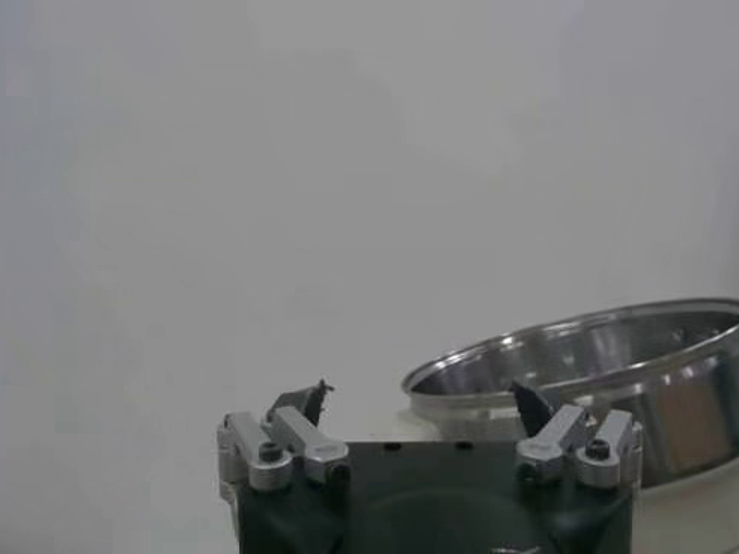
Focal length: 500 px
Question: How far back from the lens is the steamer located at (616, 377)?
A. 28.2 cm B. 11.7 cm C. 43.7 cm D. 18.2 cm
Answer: A

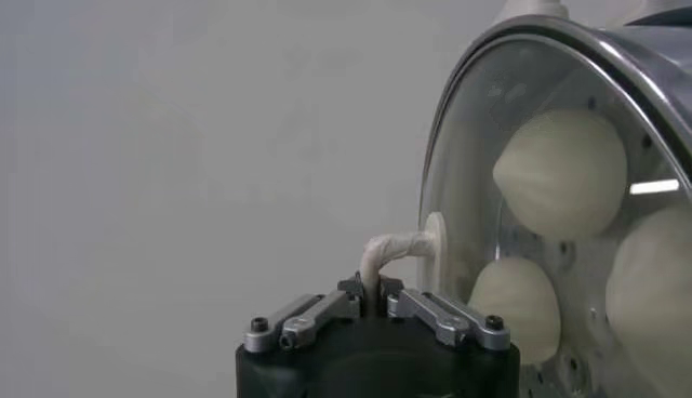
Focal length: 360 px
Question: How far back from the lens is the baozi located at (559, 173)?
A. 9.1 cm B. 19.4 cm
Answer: B

